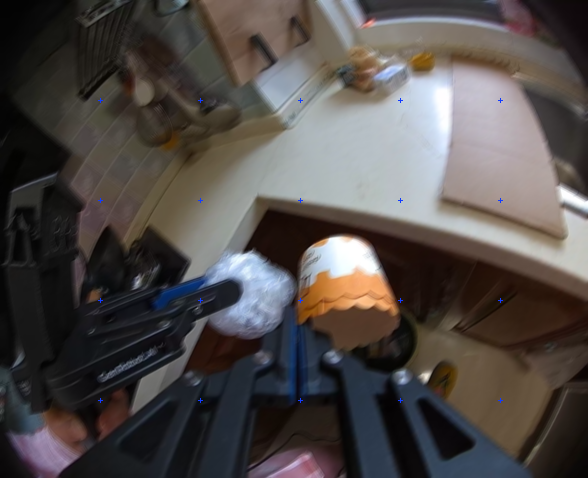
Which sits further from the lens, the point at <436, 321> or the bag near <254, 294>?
Farther: the point at <436, 321>
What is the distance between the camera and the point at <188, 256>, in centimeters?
Depth: 40.0cm.
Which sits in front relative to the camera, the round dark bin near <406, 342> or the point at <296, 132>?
The nearer one is the point at <296, 132>.
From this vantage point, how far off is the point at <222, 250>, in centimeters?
The camera is 34.8cm from the point at <222, 250>.
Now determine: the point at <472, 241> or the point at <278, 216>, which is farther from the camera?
The point at <278, 216> is further away.
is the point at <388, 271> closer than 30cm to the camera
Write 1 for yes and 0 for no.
0
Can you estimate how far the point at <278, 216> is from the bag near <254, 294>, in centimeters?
28.8cm or so.
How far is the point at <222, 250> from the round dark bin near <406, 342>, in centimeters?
Somewhere around 68.4cm.
